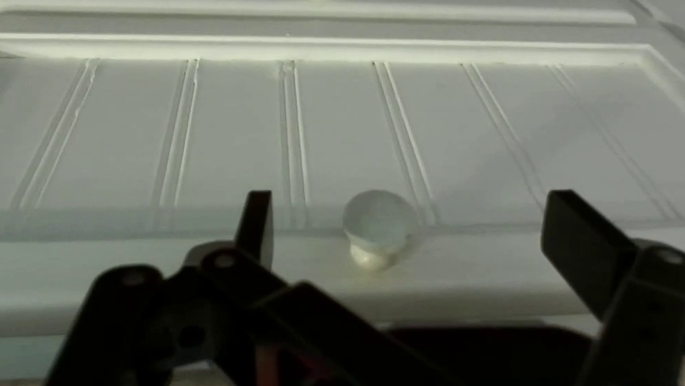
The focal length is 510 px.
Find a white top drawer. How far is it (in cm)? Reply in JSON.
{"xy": [259, 132], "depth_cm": 25.2}
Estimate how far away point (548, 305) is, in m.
0.186
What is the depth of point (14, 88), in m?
0.267
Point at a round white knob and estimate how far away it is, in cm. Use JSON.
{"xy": [380, 226], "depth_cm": 17.4}
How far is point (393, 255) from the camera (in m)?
0.182
